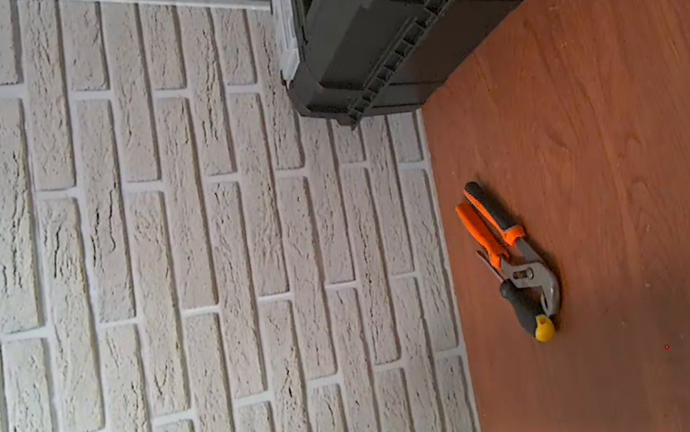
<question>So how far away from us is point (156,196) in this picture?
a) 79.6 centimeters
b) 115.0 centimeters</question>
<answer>a</answer>
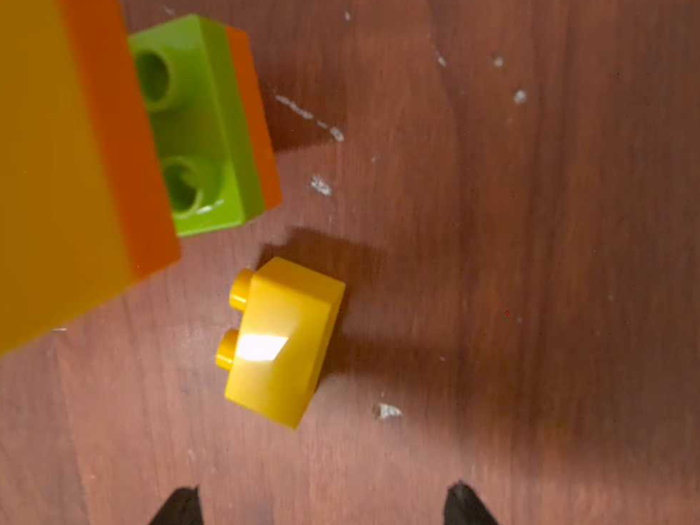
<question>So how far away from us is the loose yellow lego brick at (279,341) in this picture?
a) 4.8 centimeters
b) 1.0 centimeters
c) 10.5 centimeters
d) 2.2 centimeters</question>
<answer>c</answer>
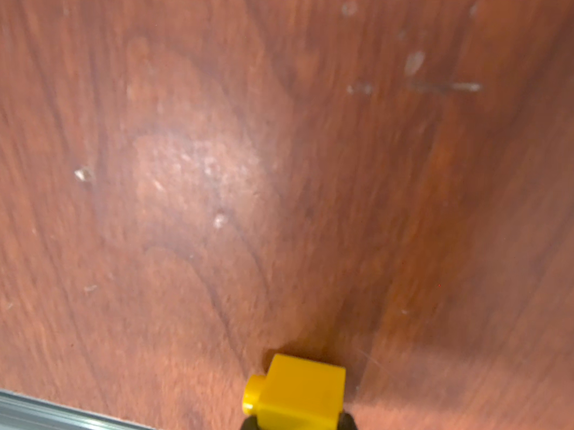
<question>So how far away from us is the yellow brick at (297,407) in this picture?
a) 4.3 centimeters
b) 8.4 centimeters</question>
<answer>b</answer>
